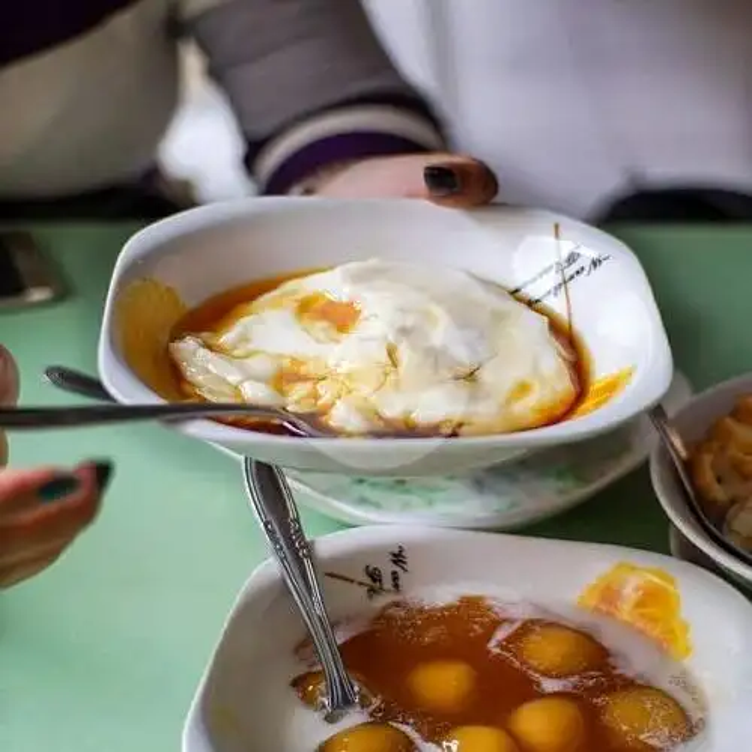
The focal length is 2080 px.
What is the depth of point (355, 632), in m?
0.581
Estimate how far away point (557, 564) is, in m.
0.591
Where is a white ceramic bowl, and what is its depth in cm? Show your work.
Location: (397, 235)
Edge pixels: (113, 285), (664, 330)
Apparent size = sqrt((664 - 113)^2 + (330 - 285)^2) = 553 px
True size: about 17.3 cm
Distance = focal length * true size / apparent size = 2080 * 17.3 / 553 = 65.1 cm
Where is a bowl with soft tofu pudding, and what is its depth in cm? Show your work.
Location: (384, 330)
Edge pixels: (104, 316), (668, 348)
Apparent size = sqrt((668 - 104)^2 + (348 - 316)^2) = 565 px
True size: about 16.7 cm
Distance = focal length * true size / apparent size = 2080 * 16.7 / 565 = 61.5 cm
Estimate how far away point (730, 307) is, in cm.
76.7
